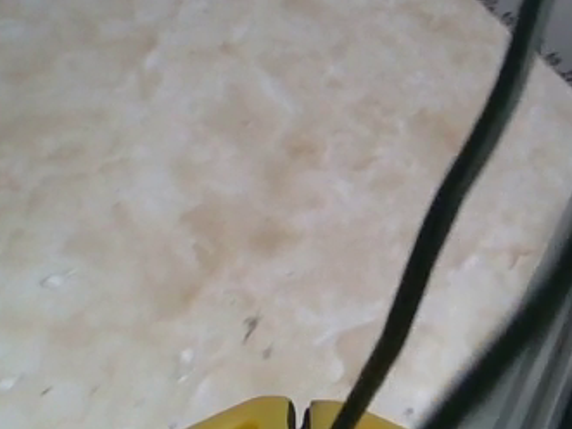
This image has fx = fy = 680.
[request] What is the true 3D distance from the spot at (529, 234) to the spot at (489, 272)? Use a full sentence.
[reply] Going straight from the spot at (529, 234) to the spot at (489, 272) covers 55 mm.
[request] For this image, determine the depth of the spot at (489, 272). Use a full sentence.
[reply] By my estimate, the spot at (489, 272) is 447 mm from the camera.
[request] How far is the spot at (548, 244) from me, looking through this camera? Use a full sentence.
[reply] In camera coordinates, the spot at (548, 244) has a depth of 483 mm.
